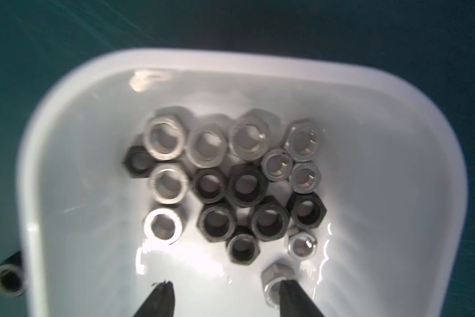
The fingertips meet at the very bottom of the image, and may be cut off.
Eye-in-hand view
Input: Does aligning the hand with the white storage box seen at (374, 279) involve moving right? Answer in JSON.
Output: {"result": true}
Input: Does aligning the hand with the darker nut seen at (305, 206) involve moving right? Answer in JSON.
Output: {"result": true}
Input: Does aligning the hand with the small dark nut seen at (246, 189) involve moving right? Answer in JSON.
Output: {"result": true}
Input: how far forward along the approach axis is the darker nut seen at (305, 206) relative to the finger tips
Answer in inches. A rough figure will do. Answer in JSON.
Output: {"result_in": 2}
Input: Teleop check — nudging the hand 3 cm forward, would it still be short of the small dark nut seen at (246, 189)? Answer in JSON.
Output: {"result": true}
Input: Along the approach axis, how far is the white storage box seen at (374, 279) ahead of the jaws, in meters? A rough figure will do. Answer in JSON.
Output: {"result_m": 0.03}
